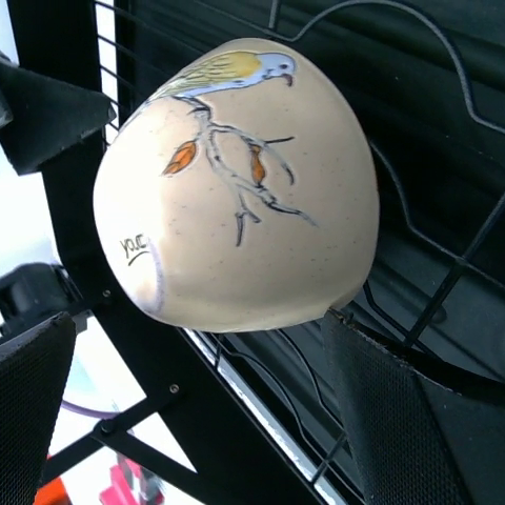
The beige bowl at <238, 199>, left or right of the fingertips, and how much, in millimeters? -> 11 millimeters right.
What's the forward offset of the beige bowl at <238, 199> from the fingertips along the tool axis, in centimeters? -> 0.5 centimeters.
